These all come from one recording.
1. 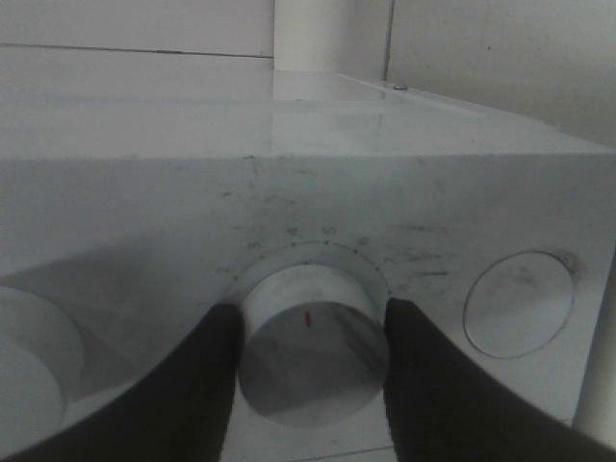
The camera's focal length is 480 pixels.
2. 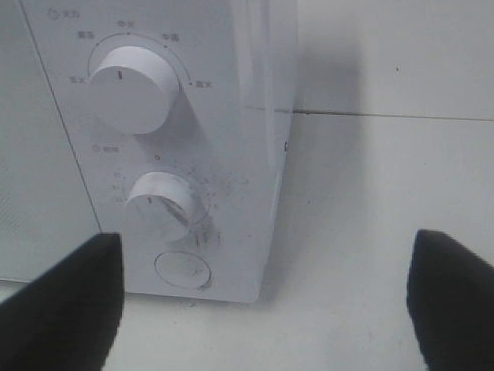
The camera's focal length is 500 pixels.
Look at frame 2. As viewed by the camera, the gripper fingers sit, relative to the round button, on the right.
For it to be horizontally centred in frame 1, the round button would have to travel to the left.
